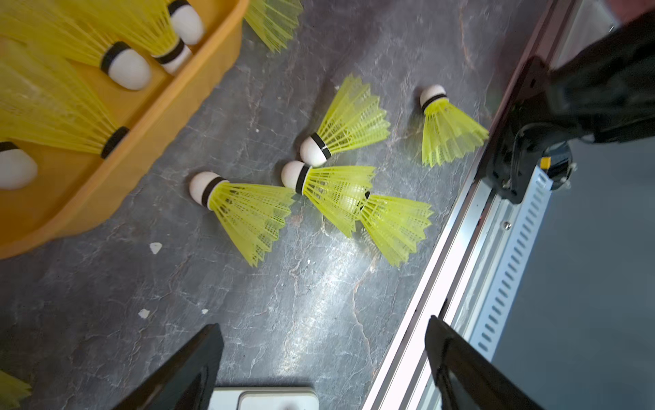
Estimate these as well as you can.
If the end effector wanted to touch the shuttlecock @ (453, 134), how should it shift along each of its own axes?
12.5 centimetres to the right, then 4.4 centimetres up, then 16.4 centimetres forward.
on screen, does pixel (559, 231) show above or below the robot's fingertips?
Above.
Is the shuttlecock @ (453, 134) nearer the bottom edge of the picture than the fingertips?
No.
